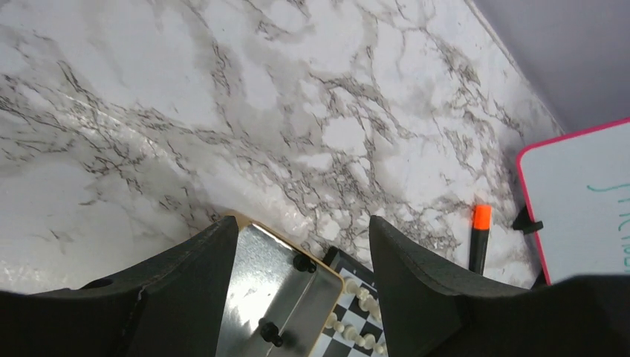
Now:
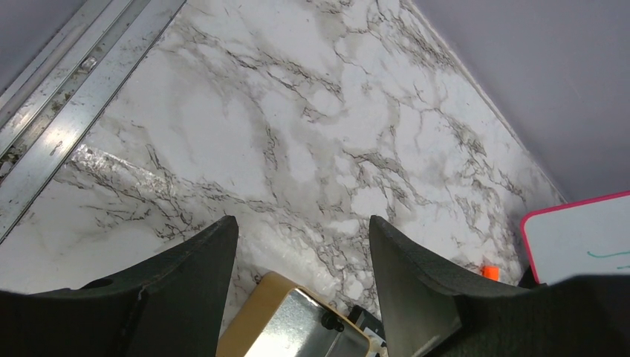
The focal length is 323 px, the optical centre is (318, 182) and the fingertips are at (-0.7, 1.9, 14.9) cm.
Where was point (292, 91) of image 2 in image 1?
[243, 1]
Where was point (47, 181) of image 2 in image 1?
out of view
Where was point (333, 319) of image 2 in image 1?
[306, 261]
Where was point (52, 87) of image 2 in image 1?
out of view
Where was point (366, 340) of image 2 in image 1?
[340, 280]
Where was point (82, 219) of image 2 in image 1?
out of view
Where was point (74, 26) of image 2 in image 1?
out of view
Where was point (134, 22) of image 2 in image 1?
out of view
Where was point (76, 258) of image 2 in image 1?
out of view
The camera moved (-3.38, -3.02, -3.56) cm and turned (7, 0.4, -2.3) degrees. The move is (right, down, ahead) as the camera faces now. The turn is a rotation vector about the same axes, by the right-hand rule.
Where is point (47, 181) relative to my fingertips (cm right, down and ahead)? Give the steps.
In image 1: out of view, so can't triangulate
Estimated depth ≈ 22.0 cm
Right of the camera ≈ -18.7 cm
Down from the camera ≈ -0.1 cm
From the fingertips = (right, down, depth) − fingertips = (-18.7, -0.1, 22.0) − (-0.7, 1.9, 14.9) = (-18.0, -2.0, 7.1) cm
Between the fingers? no
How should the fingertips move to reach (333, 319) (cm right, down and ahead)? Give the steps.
In image 1: (306, 261)
Lens distortion: small
Without the rotation = (306, 261) rotated by (-7, -0.4, 2.3) degrees = (299, 304)
Shift in x = 299 − 333 = -34 px
Pixels from centre = 299 − 318 = -19 px
Depth = (focal length × move right − pixels from centre × move ahead) / shift = (323 × (-3.38) − (-19) × (-3.56)) / (-34) = (-1091.74 − 67.64) / (-34) = -1159.38 / (-34) = 34.1 cm
Right of the camera ≈ 1.7 cm
Down from the camera ≈ 14.6 cm
From the fingertips = (right, down, depth) − fingertips = (1.7, 14.6, 34.1) − (-0.7, 1.9, 14.9) = (2.4, 12.7, 19.2) cm
Between the fingers? no
